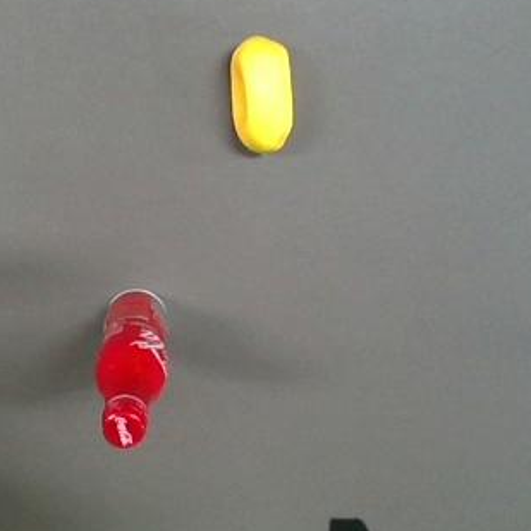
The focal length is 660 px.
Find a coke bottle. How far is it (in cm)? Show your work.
Position in the image: (131, 368)
Endpoints: (97, 368), (165, 368)
Apparent span = 165 - 97 = 68 px
True span ≈ 4.8 cm
Distance from the camera = focal length · true span / apparent span = 660 · 4.8 / 68 = 46.6 cm
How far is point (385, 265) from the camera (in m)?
0.564
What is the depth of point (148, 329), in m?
0.498
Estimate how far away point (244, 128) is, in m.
0.491
